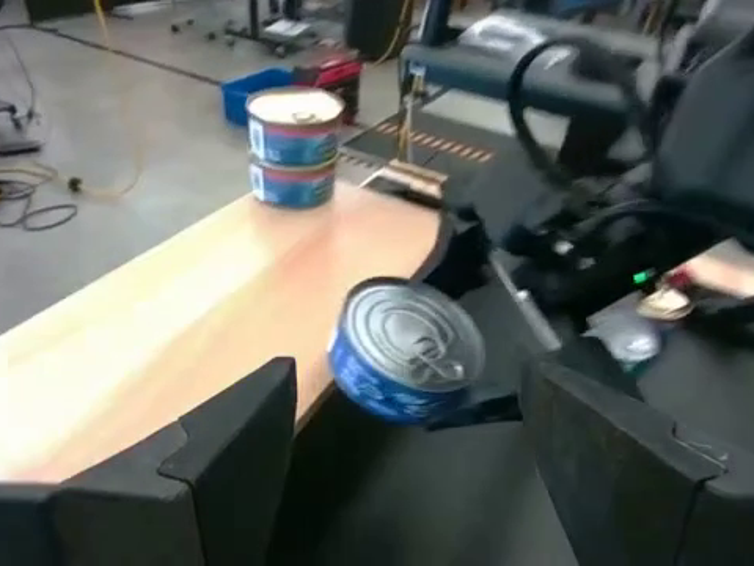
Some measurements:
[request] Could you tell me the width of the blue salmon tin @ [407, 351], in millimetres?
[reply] 80 millimetres
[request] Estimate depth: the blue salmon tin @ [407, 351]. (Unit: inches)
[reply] 10.8 inches
